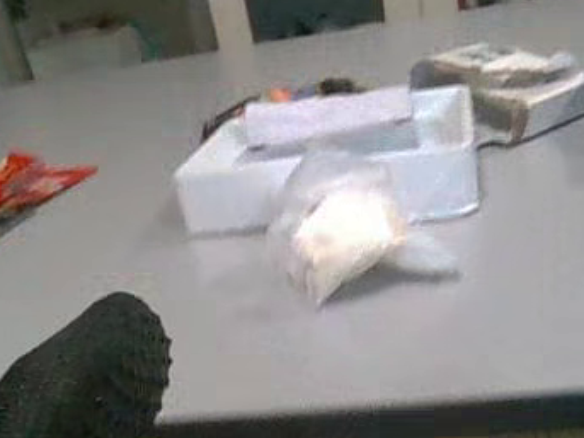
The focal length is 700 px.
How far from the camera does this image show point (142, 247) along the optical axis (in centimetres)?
36.8

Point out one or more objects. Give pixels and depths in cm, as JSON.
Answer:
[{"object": "crumpled white wad", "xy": [343, 230], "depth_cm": 26.8}]

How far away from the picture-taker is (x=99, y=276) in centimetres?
34.6

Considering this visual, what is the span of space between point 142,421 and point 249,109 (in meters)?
0.341

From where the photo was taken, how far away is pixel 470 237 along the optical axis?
1.000 ft

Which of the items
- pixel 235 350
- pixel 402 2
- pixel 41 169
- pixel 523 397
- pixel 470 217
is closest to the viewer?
pixel 523 397

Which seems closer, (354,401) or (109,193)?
(354,401)

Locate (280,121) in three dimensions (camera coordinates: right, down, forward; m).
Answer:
(-0.007, -0.057, 0.412)

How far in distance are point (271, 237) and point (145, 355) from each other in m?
0.219

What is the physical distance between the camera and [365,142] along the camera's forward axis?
404mm

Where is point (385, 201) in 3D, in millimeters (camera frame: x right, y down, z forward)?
(38, -7, 278)

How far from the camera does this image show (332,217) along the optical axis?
0.891 feet

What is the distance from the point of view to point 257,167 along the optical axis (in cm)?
34.1

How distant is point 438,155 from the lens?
1.043 feet

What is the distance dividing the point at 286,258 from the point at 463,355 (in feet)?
0.295

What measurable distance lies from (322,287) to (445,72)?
223 mm

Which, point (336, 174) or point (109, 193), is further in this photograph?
point (109, 193)

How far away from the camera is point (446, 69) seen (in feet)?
1.441
